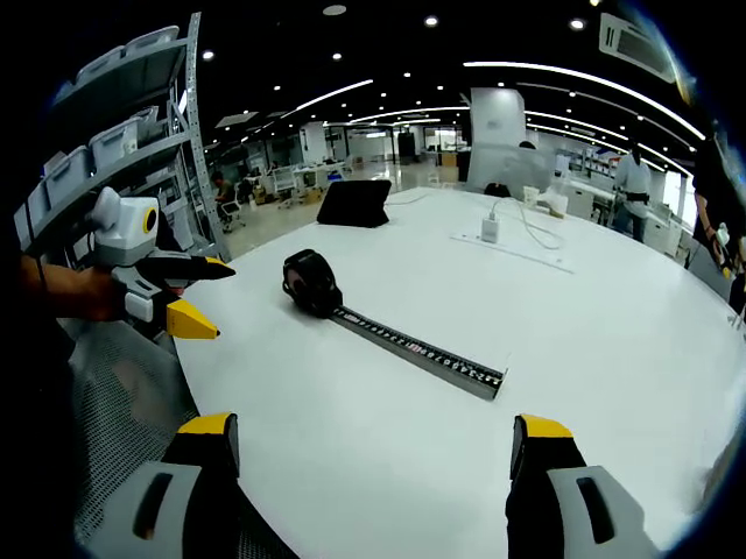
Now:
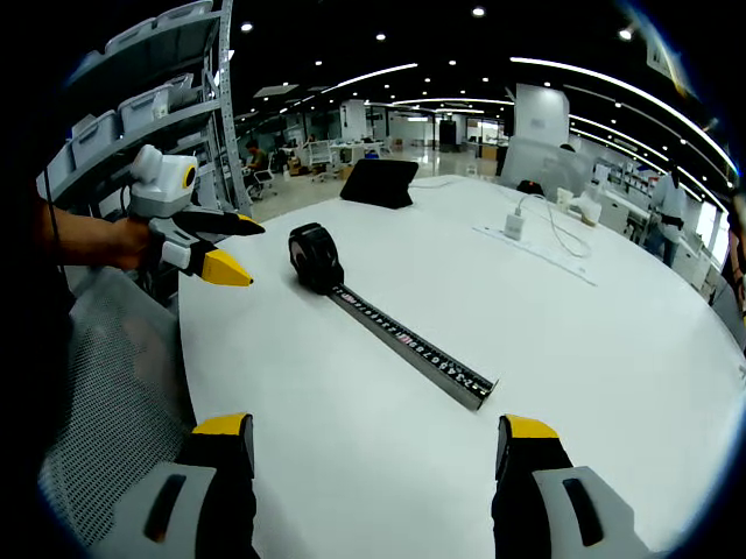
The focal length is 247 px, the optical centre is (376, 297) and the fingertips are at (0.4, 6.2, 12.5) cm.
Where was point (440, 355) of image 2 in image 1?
[450, 357]
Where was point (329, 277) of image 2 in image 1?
[328, 301]
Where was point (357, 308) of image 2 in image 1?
[361, 326]
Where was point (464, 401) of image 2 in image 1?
[479, 393]
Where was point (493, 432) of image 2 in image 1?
[509, 431]
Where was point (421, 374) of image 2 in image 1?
[435, 376]
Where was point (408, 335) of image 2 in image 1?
[417, 344]
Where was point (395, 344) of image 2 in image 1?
[406, 353]
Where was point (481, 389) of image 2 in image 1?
[494, 380]
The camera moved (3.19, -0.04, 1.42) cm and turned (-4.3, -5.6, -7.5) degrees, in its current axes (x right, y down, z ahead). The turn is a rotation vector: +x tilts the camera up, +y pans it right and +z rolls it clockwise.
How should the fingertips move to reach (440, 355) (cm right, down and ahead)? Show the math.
In image 1: (450, 357)
Lens distortion: small
Without the rotation = (450, 357) rotated by (4.3, 5.6, 7.5) degrees = (468, 350)
Parallax in x = 468 − 440 = 28 px
Pixels from centre = 468 − 376 = 92 px
Depth = (focal length × move right − pixels from centre × move ahead) / parallax = (247 × 3.19 − 92 × 1.42) / 28 = (787.93 − 130.64) / 28 = 657.29 / 28 = 23.5 cm
Right of the camera ≈ 6.3 cm
Down from the camera ≈ 5.8 cm
From the fingertips = (right, down, depth) − fingertips = (6.3, 5.8, 23.5) − (0.4, 6.2, 12.5) = (5.9, -0.4, 11.0) cm
Between the fingers? no
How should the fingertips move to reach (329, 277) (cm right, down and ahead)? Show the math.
In image 1: (328, 301)
Lens distortion: small
Without the rotation = (328, 301) rotated by (4.3, 5.6, 7.5) degrees = (354, 278)
Parallax in x = 354 − 329 = 25 px
Pixels from centre = 354 − 376 = -22 px
Depth = (focal length × move right − pixels from centre × move ahead) / parallax = (247 × 3.19 − (-22) × 1.42) / 25 = (787.93 − (-31.24)) / 25 = 819.17 / 25 = 32.8 cm
Right of the camera ≈ -6.4 cm
Down from the camera ≈ -2.7 cm
From the fingertips = (right, down, depth) − fingertips = (-6.4, -2.7, 32.8) − (0.4, 6.2, 12.5) = (-6.8, -8.9, 20.3) cm
Between the fingers? no
